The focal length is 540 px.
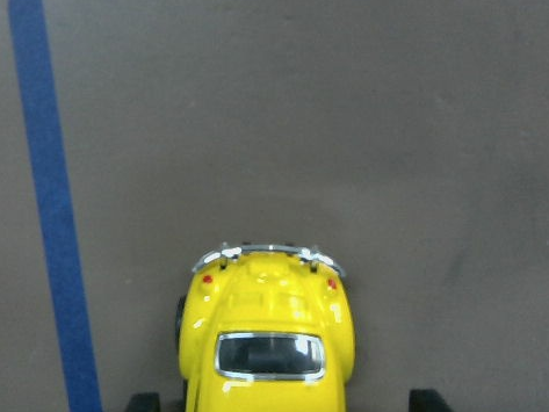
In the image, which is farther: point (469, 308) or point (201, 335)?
point (469, 308)

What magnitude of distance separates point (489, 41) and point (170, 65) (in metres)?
0.09

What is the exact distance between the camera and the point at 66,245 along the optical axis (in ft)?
0.51

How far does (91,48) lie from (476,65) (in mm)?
109

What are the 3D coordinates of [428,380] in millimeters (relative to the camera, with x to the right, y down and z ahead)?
(47, 53, 166)

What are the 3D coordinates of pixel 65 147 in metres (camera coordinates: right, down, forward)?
(-0.061, -0.017, 0.154)

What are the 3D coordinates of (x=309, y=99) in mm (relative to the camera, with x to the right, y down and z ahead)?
(10, -30, 156)

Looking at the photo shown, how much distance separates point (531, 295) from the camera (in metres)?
0.16

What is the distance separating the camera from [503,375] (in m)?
0.17

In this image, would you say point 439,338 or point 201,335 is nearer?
point 201,335

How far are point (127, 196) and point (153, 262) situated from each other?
0.02 metres

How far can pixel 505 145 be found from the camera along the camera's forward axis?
0.522 ft

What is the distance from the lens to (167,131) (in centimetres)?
15.5

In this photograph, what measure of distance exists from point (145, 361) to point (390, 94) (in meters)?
0.11

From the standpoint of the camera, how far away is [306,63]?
155 mm

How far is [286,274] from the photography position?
14.2 cm

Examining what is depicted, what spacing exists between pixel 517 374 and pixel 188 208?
11.1 cm

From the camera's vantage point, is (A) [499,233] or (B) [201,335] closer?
(B) [201,335]

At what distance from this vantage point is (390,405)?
6.54 inches

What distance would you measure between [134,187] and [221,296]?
0.141 ft

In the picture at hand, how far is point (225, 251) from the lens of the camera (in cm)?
14.5
